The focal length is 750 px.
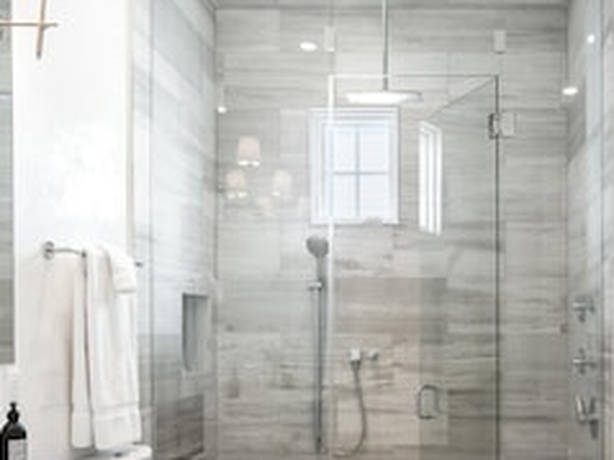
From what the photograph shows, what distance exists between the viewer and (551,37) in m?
3.46

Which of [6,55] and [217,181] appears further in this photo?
[217,181]

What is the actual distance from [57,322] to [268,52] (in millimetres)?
1857

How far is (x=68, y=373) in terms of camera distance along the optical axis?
2.34m

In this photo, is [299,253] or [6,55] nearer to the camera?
[6,55]

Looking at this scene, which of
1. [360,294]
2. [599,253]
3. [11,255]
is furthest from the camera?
[360,294]

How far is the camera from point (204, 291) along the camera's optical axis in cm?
356

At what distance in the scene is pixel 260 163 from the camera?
11.9ft

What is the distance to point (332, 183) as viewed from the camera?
3499 millimetres

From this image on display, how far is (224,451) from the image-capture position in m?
3.44

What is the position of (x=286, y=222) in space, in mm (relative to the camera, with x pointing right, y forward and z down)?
(-75, 3580, -18)

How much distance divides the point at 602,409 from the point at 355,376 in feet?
3.75

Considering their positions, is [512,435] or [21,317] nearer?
[21,317]

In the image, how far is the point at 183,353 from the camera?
3.34 m

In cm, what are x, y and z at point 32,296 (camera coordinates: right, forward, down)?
(-76, 226, 21)

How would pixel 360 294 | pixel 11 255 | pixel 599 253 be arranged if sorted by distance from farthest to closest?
pixel 360 294 > pixel 599 253 > pixel 11 255

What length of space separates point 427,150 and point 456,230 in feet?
1.21

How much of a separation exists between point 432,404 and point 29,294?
5.67 ft

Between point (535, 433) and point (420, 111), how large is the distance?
1474 millimetres

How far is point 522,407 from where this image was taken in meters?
3.00

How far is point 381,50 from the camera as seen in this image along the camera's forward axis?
3.58m

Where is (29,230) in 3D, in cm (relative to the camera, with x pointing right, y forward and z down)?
(-76, 227, 2)

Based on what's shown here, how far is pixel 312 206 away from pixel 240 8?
3.22ft
